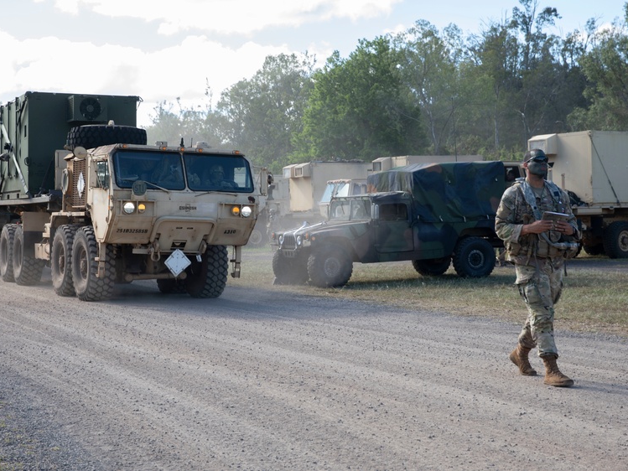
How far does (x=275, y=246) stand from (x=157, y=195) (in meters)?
6.99

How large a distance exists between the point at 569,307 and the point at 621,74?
166 feet

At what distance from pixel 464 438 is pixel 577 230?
8.24 feet

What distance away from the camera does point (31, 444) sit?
217 inches

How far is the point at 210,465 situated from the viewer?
5049mm

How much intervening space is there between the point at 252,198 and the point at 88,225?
3.09 metres

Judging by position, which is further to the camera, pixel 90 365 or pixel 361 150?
pixel 361 150

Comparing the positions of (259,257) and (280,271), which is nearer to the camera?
(280,271)

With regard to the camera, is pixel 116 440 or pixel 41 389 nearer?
pixel 116 440

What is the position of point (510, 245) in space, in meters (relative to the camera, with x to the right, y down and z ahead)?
(1.71, 0.08, 7.34)

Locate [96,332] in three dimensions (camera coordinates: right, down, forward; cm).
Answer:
(-279, 125, 1063)

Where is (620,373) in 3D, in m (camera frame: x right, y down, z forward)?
(2.81, 1.27, 7.74)

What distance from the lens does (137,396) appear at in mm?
6898

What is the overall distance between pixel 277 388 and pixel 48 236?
10.2m

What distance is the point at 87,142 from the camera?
1545 centimetres

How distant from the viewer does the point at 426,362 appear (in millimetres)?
8376

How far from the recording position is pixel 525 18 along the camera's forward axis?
75958 millimetres

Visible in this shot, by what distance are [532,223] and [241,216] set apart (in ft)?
25.3

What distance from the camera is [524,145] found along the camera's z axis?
242 feet

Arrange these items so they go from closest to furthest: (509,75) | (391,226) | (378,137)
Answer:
(391,226)
(378,137)
(509,75)

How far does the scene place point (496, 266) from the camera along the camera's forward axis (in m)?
21.8

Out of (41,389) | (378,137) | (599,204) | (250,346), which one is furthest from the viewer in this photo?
(378,137)

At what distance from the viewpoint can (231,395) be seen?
692 centimetres
